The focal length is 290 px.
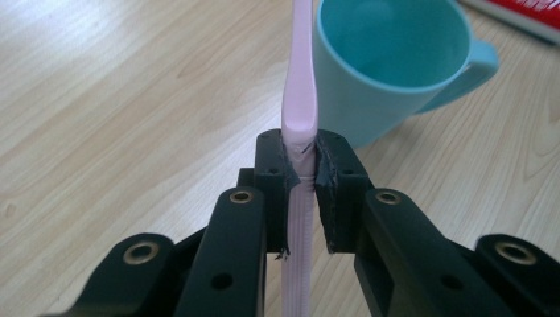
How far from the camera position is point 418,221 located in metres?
0.067

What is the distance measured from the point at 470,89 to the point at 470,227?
0.111m

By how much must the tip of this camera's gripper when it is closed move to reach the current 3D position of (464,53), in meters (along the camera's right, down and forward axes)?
(0.095, -0.062, 0.050)

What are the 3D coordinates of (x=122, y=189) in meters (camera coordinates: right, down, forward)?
(-0.118, 0.023, 0.213)

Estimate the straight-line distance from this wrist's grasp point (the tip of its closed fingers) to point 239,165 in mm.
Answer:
123

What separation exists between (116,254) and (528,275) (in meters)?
0.083

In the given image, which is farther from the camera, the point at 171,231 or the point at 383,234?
the point at 171,231

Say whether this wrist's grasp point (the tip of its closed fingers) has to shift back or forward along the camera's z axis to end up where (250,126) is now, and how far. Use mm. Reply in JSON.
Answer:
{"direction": "forward", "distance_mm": 127}

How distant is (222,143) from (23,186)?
0.481 ft

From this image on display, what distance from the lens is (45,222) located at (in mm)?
201

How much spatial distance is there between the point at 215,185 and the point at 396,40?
17.2 centimetres

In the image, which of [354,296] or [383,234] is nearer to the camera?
[383,234]

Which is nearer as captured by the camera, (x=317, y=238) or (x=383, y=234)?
(x=383, y=234)

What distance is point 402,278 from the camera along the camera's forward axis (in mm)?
57

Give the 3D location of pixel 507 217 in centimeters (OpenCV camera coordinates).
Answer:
(18.7, 4.8, 23.3)

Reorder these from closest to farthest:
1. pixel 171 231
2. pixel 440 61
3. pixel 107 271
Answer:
pixel 107 271
pixel 440 61
pixel 171 231

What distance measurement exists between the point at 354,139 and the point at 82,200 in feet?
0.677

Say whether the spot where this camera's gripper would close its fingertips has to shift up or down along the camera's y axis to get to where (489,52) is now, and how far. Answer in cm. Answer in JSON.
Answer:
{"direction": "up", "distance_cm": 6.6}

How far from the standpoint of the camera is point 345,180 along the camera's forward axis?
7.9 cm

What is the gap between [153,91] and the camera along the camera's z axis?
0.241 m

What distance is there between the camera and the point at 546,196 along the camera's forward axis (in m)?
0.242

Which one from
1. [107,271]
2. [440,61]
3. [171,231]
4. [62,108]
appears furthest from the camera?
[62,108]

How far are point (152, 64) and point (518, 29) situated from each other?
37.2cm

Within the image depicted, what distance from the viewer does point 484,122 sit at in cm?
26.0

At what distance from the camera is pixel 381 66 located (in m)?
0.232

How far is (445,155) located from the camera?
24.6 centimetres

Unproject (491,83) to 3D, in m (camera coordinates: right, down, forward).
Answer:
(0.205, -0.073, 0.276)
